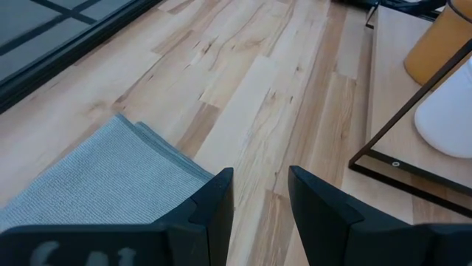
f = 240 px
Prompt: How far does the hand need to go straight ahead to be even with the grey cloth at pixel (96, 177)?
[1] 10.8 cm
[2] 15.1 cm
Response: [1]

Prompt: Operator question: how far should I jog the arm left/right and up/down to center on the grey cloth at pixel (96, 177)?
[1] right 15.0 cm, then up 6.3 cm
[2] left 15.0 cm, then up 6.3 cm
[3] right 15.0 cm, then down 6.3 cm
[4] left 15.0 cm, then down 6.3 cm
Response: [4]

